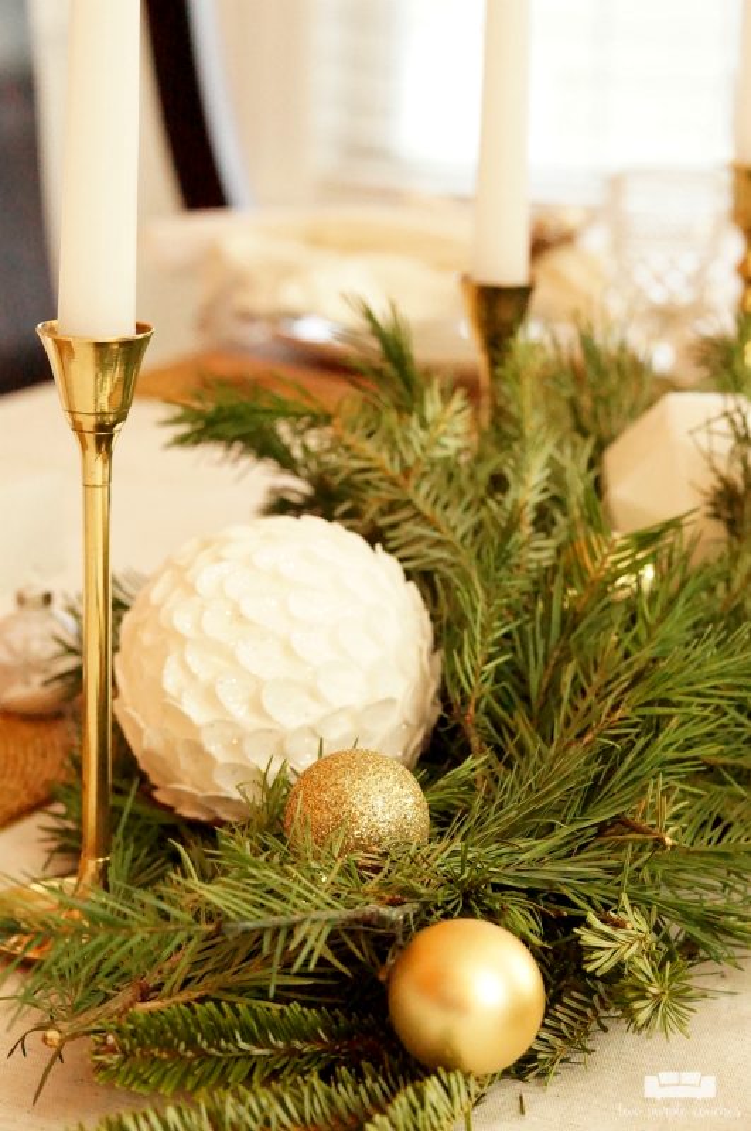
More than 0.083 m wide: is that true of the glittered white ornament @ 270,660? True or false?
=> true
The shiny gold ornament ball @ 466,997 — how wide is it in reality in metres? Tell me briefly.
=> About 0.042 m across.
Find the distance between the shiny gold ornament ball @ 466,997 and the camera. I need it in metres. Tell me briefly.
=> About 0.489 m from the camera.
